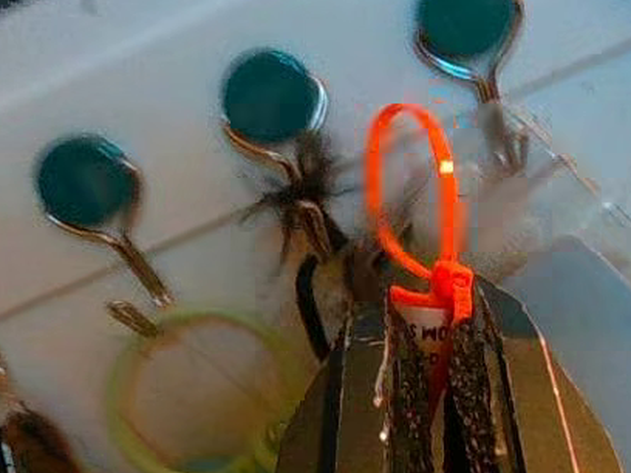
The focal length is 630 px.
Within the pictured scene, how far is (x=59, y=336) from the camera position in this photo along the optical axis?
0.509 feet

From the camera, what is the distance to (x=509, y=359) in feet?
0.26

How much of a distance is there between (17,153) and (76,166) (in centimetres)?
1.4

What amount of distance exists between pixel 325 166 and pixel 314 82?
0.059ft

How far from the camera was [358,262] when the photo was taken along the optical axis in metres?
0.14

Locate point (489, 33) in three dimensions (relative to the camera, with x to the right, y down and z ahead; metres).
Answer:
(0.036, -0.043, 0.129)

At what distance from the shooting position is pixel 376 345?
0.277ft

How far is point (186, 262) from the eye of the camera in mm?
147

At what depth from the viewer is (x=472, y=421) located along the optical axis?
0.248 feet

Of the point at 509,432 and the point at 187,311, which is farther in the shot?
the point at 187,311

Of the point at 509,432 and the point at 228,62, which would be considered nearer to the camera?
the point at 509,432

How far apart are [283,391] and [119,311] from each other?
43mm

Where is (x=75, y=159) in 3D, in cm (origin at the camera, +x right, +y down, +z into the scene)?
(-5.3, -1.7, 14.2)

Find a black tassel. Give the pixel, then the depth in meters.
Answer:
(300, 183), 0.139 meters

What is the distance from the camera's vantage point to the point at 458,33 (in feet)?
0.42

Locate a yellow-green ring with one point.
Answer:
[192,390]

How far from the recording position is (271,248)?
0.473 feet

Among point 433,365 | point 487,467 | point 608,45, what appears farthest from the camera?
point 608,45

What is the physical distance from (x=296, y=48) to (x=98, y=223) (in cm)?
5.9
